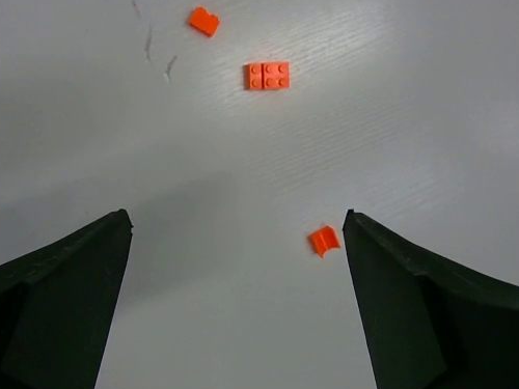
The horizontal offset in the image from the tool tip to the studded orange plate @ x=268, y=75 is 16 mm right.
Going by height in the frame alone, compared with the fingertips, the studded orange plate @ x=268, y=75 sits higher.
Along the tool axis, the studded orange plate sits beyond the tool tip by 121 mm.
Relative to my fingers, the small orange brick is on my left.
